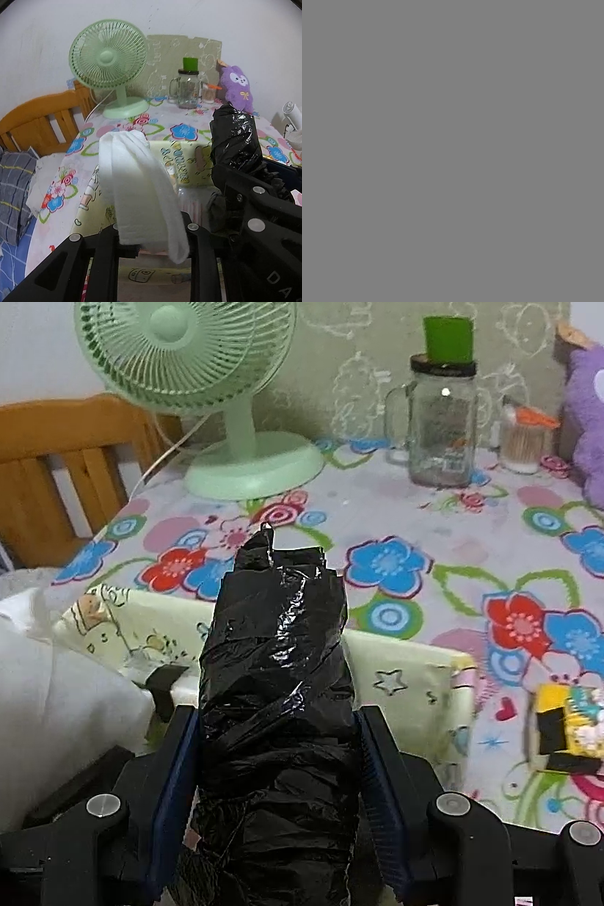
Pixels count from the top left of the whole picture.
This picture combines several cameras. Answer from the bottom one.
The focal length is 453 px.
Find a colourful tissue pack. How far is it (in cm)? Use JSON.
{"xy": [596, 733], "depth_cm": 19.2}
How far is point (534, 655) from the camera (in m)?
0.274
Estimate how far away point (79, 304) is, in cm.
33.4
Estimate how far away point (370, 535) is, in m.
0.407
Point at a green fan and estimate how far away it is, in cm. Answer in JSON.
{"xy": [193, 337], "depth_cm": 34.0}
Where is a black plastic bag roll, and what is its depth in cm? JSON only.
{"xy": [277, 733], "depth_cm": 9.6}
